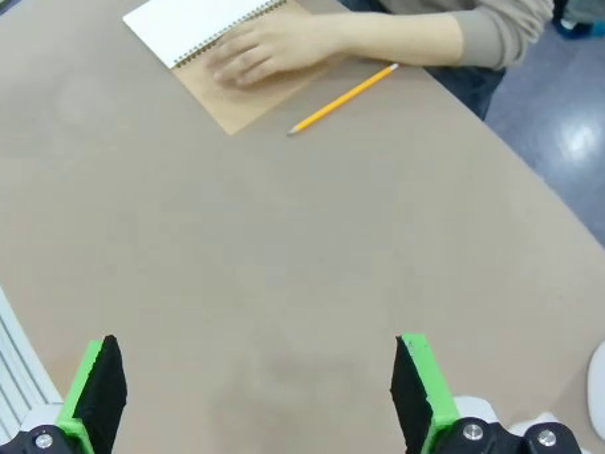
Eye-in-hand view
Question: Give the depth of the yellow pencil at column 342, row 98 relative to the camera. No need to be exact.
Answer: 585 mm

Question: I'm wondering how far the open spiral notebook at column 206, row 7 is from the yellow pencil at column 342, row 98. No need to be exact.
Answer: 255 mm

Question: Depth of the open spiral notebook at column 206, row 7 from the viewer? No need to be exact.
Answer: 644 mm

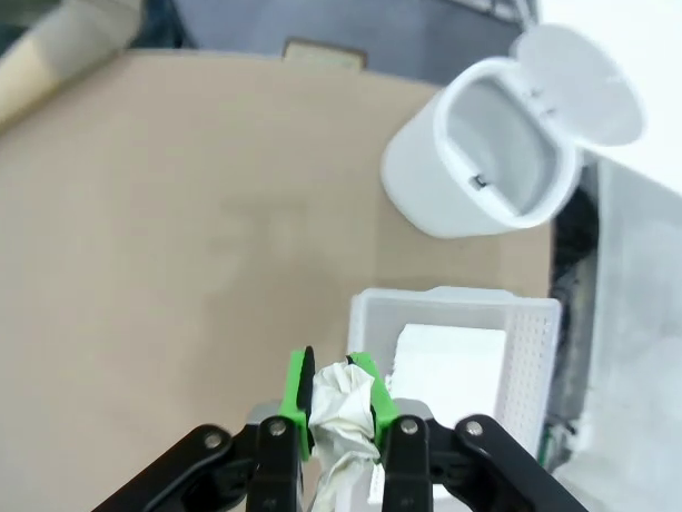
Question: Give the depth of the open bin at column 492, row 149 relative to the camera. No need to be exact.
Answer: 407 mm

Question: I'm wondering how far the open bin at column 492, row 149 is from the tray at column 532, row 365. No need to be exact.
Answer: 236 mm

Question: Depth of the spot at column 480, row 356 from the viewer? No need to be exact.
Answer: 424 mm

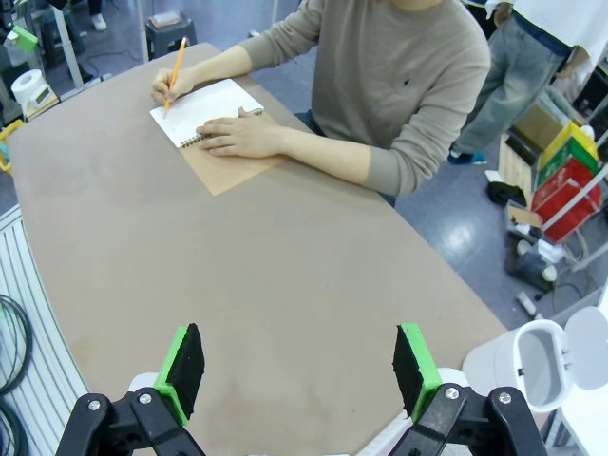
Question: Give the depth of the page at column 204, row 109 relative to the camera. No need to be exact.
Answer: 685 mm

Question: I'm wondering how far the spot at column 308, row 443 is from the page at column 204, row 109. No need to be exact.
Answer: 654 mm

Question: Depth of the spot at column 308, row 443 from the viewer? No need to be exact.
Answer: 413 mm

